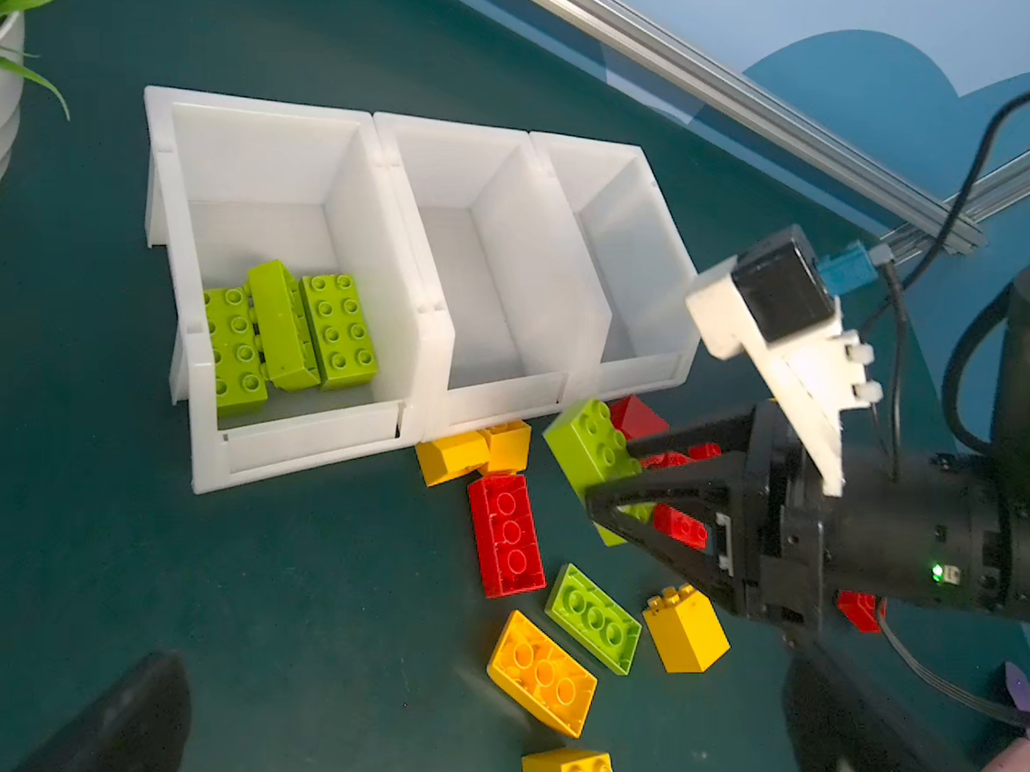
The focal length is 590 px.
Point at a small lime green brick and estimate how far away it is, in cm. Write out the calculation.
Location: (278, 307)
Endpoints: (267, 262), (296, 389)
Span in pixels = sqrt((296 - 267)^2 + (389 - 262)^2) = 130 px
True span ≈ 6.7 cm
Distance from the camera = focal length * true span / span in pixels = 590 * 6.7 / 130 = 30.4 cm
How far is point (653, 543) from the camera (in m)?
0.27
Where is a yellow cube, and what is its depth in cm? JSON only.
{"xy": [683, 622], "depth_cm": 37.9}
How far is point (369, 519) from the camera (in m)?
0.33
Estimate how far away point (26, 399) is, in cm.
27.6
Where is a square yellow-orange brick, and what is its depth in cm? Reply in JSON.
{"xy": [507, 439], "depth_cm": 36.8}
